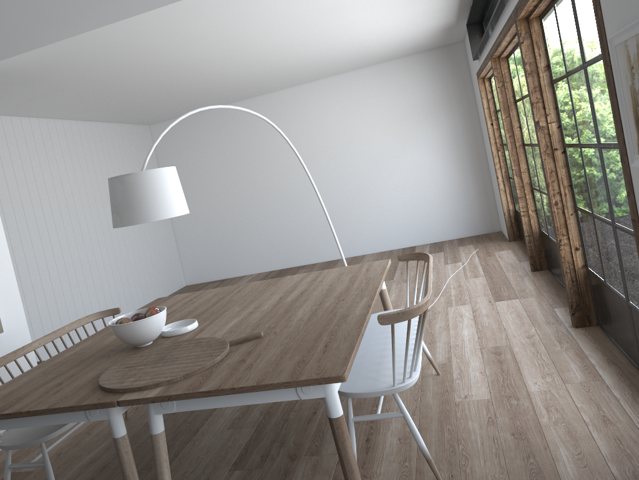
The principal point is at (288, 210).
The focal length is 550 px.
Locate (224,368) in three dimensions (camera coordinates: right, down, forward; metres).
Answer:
(-0.26, 0.66, 2.30)

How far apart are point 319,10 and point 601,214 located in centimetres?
292

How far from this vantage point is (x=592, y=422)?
2654mm

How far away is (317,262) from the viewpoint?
897 centimetres

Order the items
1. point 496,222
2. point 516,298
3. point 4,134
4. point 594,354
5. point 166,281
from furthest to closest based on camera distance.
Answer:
point 166,281, point 496,222, point 4,134, point 516,298, point 594,354

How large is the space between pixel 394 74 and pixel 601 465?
22.2ft

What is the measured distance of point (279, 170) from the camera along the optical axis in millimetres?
8960

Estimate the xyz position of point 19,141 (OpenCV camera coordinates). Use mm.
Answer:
(-3133, -803, 6440)

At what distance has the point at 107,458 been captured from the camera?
345 centimetres

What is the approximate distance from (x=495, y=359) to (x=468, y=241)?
4.49 metres

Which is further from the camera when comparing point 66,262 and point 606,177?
point 66,262

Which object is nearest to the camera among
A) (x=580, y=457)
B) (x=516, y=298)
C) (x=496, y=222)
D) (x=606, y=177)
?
(x=580, y=457)

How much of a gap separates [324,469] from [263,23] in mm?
3672

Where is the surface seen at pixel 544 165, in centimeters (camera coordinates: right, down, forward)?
(177, -31, 380)

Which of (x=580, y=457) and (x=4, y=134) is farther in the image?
(x=4, y=134)

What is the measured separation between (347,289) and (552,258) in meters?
2.83

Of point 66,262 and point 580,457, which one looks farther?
point 66,262

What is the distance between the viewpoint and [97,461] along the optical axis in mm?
3434

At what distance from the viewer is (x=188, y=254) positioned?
9545 mm

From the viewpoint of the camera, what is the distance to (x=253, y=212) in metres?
9.15

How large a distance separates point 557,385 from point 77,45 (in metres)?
4.13

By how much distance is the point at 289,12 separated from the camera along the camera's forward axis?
4.76 meters

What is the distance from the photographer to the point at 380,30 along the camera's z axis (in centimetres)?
623
